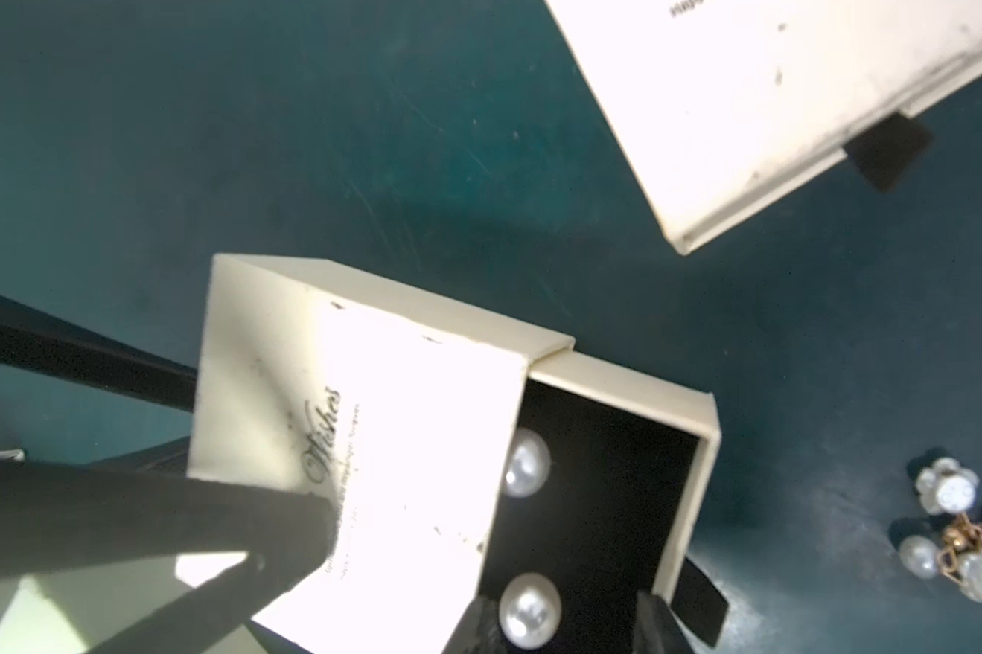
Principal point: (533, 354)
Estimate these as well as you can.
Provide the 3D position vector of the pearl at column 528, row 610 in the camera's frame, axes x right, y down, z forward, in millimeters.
(-3, 50, 103)

